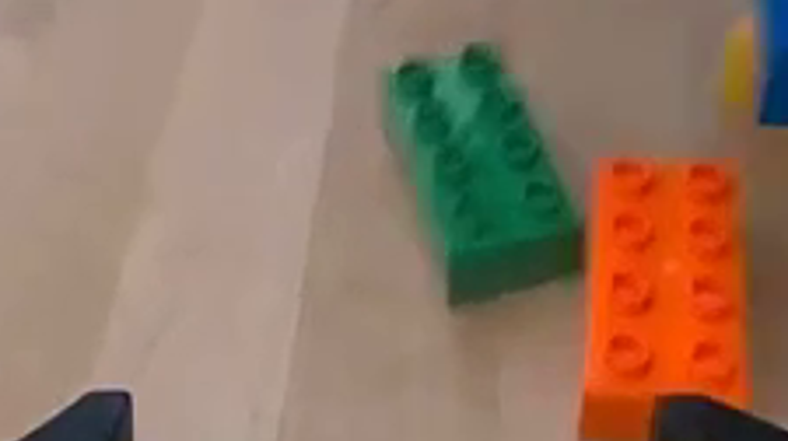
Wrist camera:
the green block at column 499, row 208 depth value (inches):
10.1
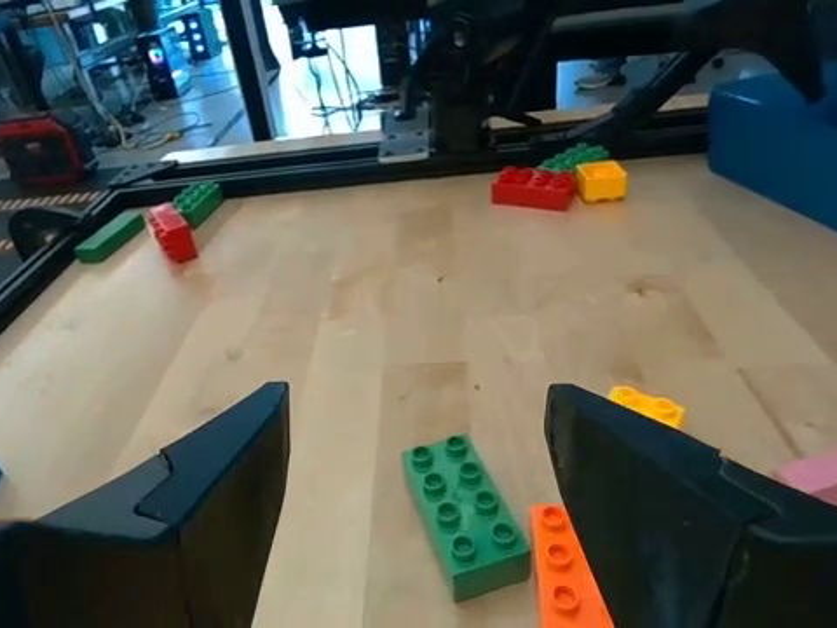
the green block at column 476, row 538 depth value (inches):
8.5
